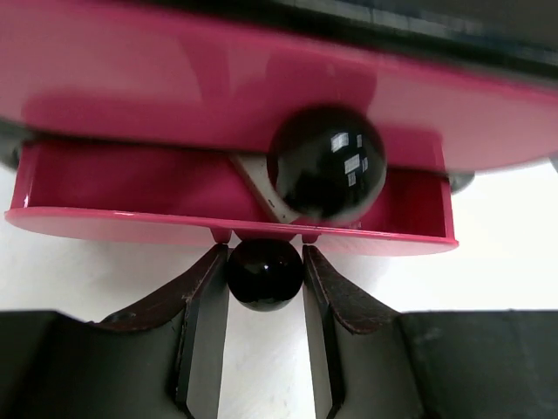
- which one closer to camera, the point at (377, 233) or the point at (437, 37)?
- the point at (437, 37)
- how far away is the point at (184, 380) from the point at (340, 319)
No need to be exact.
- 4 centimetres
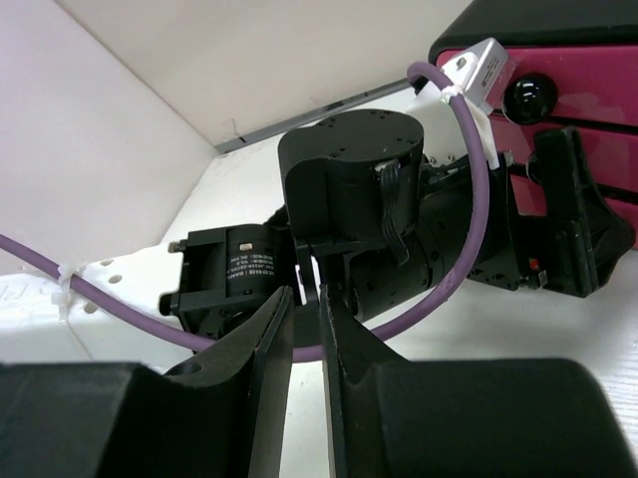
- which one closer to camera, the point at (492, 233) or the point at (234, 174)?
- the point at (492, 233)
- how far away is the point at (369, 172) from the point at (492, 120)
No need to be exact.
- 17 centimetres
